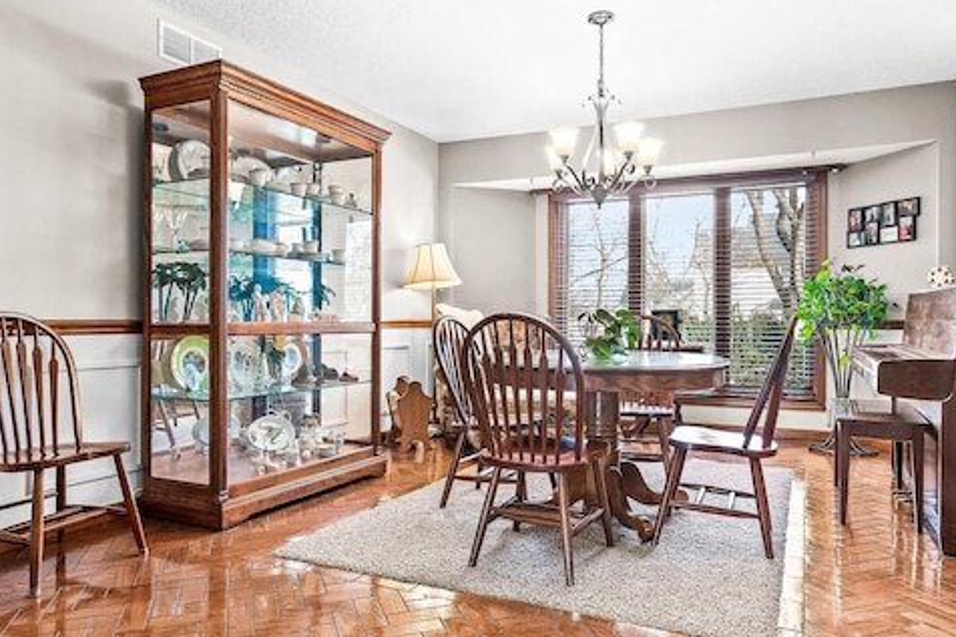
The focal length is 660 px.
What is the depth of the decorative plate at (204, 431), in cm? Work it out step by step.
Edge pixels: (192, 431), (246, 431)
Real size ~ 25.5 cm
Size in pixels = 246 - 192 = 54 px
Depth = focal length * real size / size in pixels = 660 * 25.5 / 54 = 311.7 cm
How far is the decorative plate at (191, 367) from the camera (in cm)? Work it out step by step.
Edge pixels: (189, 335), (189, 392)
Real size ~ 27.0 cm
Size in pixels = 392 - 335 = 57 px
Depth = focal length * real size / size in pixels = 660 * 27.0 / 57 = 312.6 cm
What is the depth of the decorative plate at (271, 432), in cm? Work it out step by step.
Edge pixels: (246, 432), (295, 432)
Real size ~ 25.4 cm
Size in pixels = 295 - 246 = 49 px
Depth = focal length * real size / size in pixels = 660 * 25.4 / 49 = 342.1 cm
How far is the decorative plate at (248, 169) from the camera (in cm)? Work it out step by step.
Edge pixels: (229, 166), (272, 172)
Real size ~ 21.0 cm
Size in pixels = sqrt((272 - 229)**2 + (172 - 166)**2) = 43 px
Depth = focal length * real size / size in pixels = 660 * 21.0 / 43 = 322.3 cm
